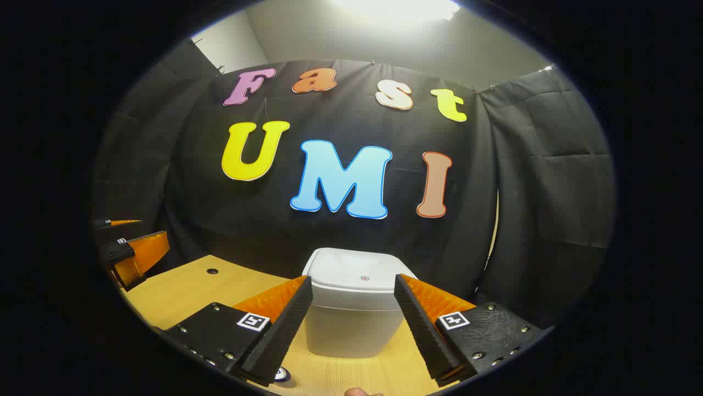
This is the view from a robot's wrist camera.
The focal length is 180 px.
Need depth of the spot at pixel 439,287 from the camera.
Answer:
66.3 centimeters.
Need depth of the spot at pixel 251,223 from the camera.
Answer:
60.3 centimeters.
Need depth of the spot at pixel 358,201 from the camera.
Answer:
60.1 centimeters.
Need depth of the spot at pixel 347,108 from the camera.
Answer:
63.4 centimeters.
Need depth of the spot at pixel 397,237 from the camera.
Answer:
65.1 centimeters.
